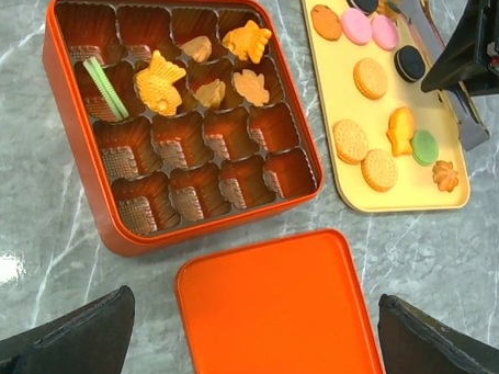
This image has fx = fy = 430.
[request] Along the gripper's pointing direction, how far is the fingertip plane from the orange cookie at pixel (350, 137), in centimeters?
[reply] Around 30.9 cm forward.
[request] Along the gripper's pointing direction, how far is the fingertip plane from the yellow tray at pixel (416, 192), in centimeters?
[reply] Around 30.4 cm forward.
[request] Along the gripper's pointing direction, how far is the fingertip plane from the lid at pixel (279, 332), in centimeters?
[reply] Around 11.0 cm forward.
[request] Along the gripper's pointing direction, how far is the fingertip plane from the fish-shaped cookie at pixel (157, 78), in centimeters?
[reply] Around 22.8 cm forward.
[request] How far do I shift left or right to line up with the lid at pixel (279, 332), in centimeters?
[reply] Something like 1.1 cm right.
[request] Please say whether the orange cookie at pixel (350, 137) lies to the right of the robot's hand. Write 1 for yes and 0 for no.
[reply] 1
